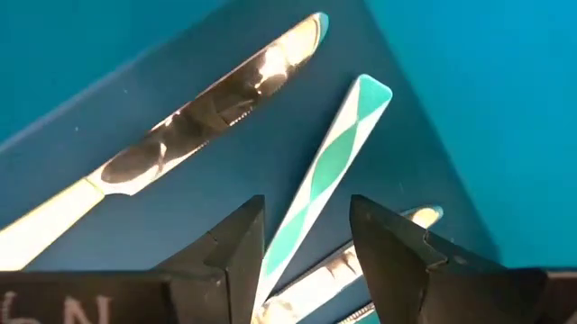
Question: If I put my fingers on the right side of the knife near (207, 107), from the camera's view, are they between the knife near (207, 107) and the pale-blue handle near (338, 157)?
Answer: yes

Question: Suppose the wrist-camera picture is spun 180 degrees. Of the pale-blue handle near (338, 157) or the knife near (207, 107), which ends up closer to the image's top?
Answer: the pale-blue handle

Question: With the camera's rightward direction counted as positive, is the sideways correction the gripper needs to line up with the knife near (207, 107) negative or positive?
Answer: negative

